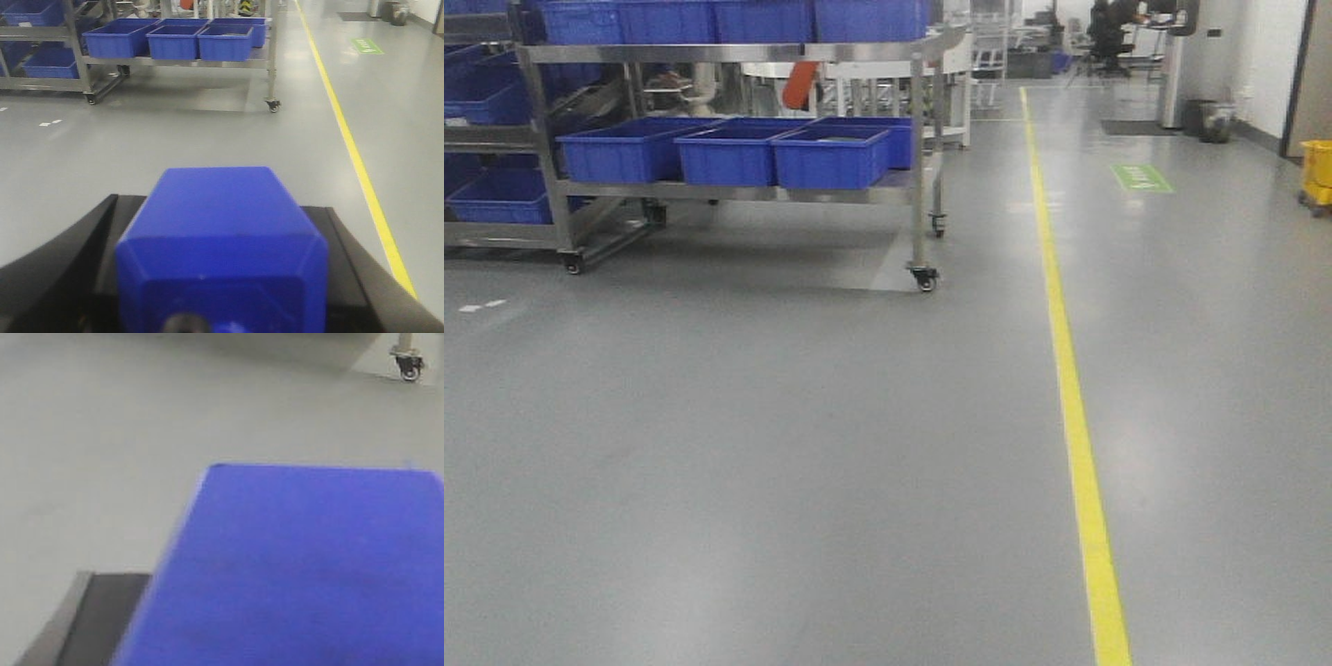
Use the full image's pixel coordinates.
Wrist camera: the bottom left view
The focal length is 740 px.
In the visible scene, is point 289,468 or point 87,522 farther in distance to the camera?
point 87,522

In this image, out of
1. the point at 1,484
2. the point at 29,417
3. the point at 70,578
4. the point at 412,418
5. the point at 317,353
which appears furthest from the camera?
the point at 317,353

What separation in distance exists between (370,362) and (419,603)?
2505mm

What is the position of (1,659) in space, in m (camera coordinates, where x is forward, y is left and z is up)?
(1.517, 0.414, -0.298)

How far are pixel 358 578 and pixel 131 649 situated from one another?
0.027 m

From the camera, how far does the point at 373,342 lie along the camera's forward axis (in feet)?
8.616

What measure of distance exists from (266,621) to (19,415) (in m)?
2.359

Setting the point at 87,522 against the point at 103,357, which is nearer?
the point at 87,522

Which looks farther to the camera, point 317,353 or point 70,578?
point 317,353

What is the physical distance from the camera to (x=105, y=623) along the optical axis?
0.319 feet

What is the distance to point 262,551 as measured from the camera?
9.4 centimetres

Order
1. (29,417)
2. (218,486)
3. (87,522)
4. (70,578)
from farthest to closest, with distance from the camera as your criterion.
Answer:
(29,417), (87,522), (70,578), (218,486)

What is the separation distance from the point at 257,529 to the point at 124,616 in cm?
2.0

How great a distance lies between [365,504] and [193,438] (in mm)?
2088

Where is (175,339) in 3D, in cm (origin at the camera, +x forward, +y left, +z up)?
(275.2, 17.5, 60.0)

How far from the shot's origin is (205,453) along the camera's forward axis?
210.1 cm

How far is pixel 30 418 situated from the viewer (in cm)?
232.1

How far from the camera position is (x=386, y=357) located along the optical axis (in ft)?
8.243

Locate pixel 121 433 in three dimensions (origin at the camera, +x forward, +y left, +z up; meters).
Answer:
(2.231, 0.294, 0.198)

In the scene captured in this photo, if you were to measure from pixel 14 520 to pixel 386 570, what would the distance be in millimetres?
1884

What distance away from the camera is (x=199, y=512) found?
0.104 m

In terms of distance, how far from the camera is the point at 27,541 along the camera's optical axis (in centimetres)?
182.7

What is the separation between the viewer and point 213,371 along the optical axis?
8.307ft
